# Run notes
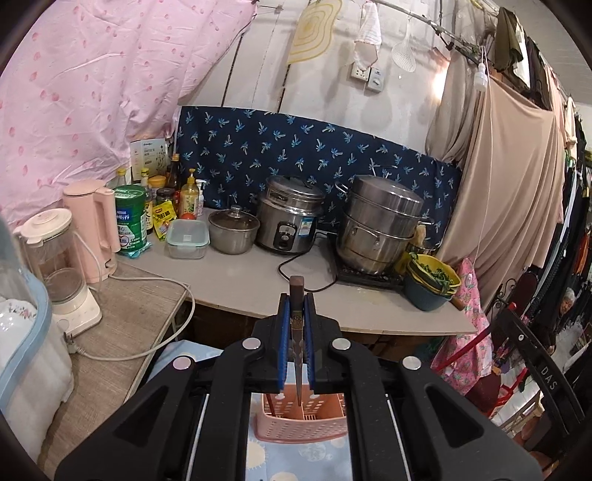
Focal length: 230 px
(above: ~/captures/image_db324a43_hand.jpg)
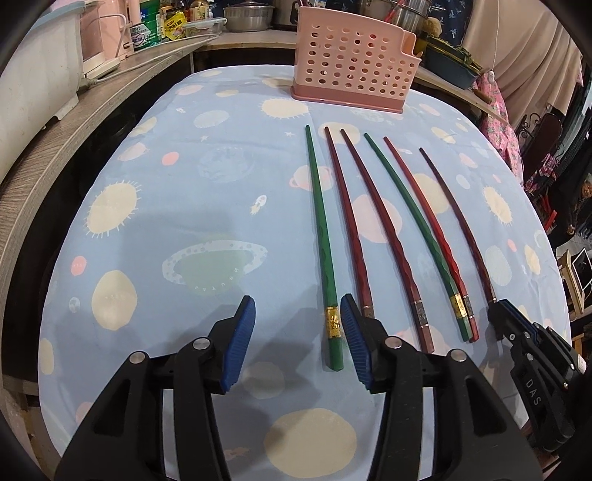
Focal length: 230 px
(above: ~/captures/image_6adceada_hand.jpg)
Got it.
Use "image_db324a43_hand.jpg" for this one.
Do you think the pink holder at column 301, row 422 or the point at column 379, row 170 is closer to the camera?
The nearer one is the pink holder at column 301, row 422.

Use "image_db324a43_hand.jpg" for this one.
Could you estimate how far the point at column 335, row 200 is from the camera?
Estimated at 107.1 cm.

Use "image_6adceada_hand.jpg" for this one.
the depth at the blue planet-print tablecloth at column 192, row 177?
It's about 18.6 cm away.

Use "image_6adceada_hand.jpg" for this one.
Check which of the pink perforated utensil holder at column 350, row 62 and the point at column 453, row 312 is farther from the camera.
My answer is the pink perforated utensil holder at column 350, row 62.

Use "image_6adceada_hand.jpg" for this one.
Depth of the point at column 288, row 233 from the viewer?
That's 16.5 cm.

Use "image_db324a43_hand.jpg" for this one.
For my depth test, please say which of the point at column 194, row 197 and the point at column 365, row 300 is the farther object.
The more distant is the point at column 194, row 197.

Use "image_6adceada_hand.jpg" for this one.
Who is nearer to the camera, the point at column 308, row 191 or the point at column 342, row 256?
The point at column 342, row 256 is closer to the camera.

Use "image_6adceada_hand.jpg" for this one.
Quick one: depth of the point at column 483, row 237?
I'd estimate 18.6 cm.

